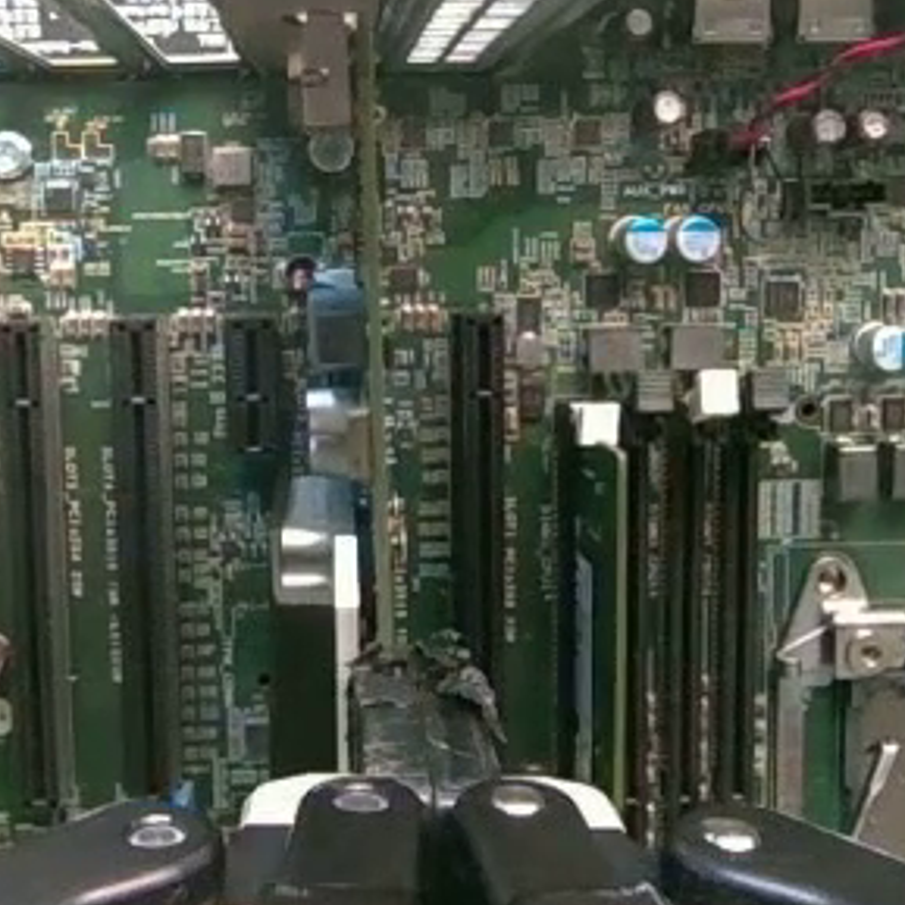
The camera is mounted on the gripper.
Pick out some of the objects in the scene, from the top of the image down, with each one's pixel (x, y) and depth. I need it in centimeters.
- black RAM slot: [477, 339], 22.3 cm
- black RAM slot: [255, 383], 22.3 cm
- black RAM slot: [139, 402], 22.0 cm

